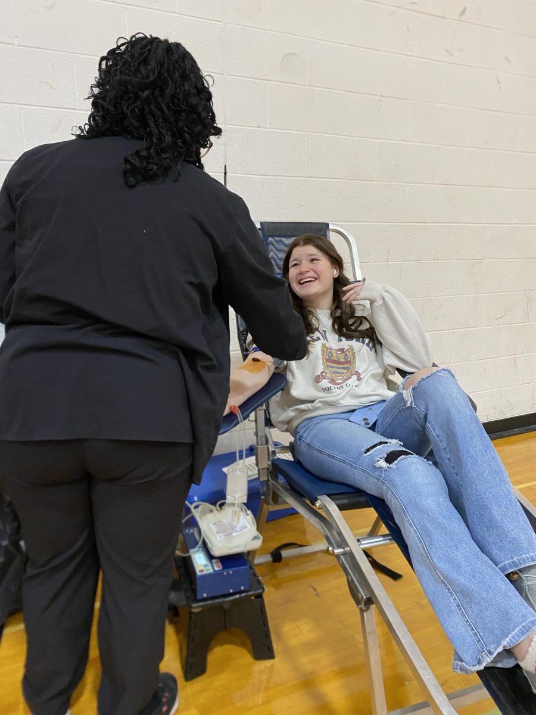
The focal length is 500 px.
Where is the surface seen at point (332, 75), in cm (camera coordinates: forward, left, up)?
(206, -26, 117)

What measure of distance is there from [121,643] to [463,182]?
2398mm

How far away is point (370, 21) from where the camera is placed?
2086 millimetres

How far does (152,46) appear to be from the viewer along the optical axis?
2.69ft

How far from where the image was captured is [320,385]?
1.52 meters

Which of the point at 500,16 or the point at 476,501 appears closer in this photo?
the point at 476,501

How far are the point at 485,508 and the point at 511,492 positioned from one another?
67mm

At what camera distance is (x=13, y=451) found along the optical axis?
0.83m

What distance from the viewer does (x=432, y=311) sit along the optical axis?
97.7 inches

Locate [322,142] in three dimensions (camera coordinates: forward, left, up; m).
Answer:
(2.10, -0.23, 0.90)

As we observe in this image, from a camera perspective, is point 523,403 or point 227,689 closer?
point 227,689

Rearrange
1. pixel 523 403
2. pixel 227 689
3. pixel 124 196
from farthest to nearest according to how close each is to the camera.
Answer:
pixel 523 403, pixel 227 689, pixel 124 196

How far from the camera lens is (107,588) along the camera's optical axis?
0.94 m

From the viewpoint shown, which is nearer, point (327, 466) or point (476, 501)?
point (476, 501)

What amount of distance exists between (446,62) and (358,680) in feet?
8.11

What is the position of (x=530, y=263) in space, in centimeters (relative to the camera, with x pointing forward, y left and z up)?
(273, -144, 52)

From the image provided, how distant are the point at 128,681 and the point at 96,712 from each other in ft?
0.96

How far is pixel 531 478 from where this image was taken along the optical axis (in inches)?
90.0

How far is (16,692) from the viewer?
119cm

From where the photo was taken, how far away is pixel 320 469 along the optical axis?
1.31 meters

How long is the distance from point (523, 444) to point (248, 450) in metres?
1.60

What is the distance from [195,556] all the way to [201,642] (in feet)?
0.67

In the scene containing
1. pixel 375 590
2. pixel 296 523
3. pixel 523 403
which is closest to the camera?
pixel 375 590
